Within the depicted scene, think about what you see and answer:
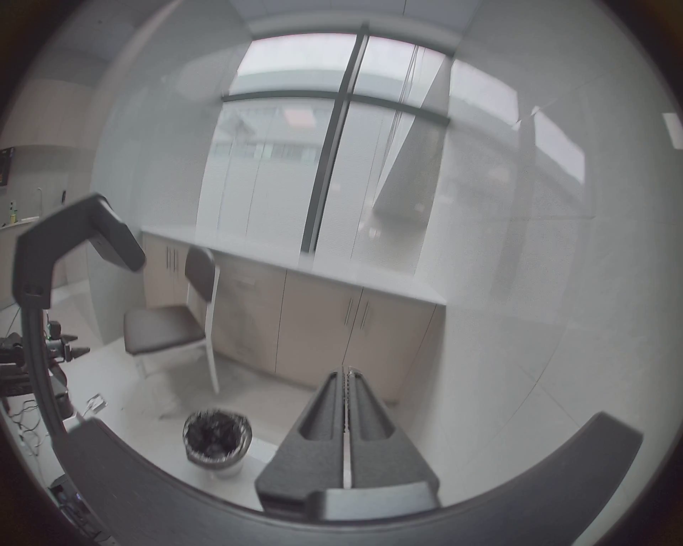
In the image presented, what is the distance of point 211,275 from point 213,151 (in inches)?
57.34

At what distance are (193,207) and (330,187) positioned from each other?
1.309 m

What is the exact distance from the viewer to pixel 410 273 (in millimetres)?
1348

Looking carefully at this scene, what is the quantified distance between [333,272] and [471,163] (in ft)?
2.999

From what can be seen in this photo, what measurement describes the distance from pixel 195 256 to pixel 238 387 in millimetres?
809

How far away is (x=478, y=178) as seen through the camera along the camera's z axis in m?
0.672

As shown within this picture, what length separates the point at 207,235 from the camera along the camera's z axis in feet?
3.893

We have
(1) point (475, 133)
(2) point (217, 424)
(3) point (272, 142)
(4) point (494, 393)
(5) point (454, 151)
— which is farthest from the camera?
(3) point (272, 142)

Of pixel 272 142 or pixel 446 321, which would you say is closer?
pixel 446 321

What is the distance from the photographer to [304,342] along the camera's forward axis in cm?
94.3

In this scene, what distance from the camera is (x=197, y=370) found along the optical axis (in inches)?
36.32

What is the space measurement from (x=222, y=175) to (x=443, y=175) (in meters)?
1.790

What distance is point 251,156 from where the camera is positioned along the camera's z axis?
128.6 cm

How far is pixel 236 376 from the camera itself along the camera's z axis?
1005 millimetres

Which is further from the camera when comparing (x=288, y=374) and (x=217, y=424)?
(x=288, y=374)

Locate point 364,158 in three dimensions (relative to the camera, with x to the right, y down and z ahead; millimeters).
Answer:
(167, -831, 1201)

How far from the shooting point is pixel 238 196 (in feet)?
4.487

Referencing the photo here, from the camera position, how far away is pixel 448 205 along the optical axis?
0.976 m

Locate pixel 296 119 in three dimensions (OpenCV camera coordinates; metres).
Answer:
(-0.359, -1.214, 1.179)

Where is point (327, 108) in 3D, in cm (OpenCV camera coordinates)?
(-10.5, -126.1, 112.4)

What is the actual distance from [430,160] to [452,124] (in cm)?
31.1

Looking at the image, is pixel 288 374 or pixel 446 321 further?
pixel 288 374

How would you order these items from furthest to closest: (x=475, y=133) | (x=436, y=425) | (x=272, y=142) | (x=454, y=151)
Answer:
(x=272, y=142), (x=454, y=151), (x=475, y=133), (x=436, y=425)
